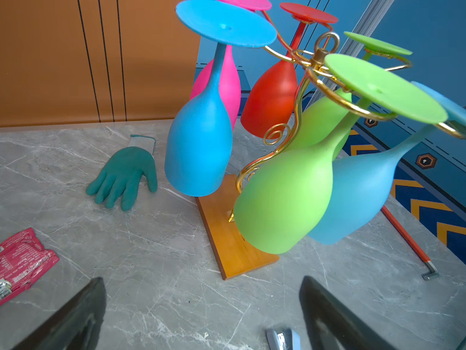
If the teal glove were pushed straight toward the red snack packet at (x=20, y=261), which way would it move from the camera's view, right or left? left
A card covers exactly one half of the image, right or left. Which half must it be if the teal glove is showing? right
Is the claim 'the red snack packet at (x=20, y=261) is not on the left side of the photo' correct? no
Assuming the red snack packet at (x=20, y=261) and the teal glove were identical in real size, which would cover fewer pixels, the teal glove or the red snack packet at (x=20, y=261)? the teal glove
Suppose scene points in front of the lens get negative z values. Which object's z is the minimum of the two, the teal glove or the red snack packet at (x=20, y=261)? the teal glove
